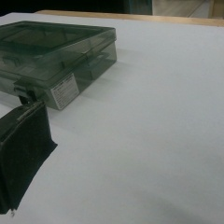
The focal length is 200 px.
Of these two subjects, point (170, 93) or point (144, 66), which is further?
point (144, 66)

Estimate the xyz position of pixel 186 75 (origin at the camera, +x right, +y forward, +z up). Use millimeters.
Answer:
(96, 253, 47)

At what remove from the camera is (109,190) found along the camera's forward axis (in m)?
0.155

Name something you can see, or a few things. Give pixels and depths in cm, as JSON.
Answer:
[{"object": "box", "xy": [33, 58], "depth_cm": 21.6}]

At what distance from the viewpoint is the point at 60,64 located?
0.756 ft

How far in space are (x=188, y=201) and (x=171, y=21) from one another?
43.8cm

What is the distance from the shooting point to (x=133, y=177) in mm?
159

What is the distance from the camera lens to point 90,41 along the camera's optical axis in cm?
25.4

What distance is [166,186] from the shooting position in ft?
0.487

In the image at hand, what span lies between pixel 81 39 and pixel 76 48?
0.014 meters

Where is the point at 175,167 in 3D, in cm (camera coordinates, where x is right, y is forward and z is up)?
(5.1, 15.8, -4.5)

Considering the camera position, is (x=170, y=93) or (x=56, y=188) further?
(x=170, y=93)

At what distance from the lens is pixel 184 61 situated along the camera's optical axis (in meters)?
0.278

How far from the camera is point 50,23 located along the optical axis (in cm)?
34.4

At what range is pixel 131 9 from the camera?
1752 mm

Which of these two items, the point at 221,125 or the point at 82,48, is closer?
the point at 221,125

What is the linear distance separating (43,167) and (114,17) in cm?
47.9

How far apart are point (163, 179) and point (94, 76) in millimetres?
171
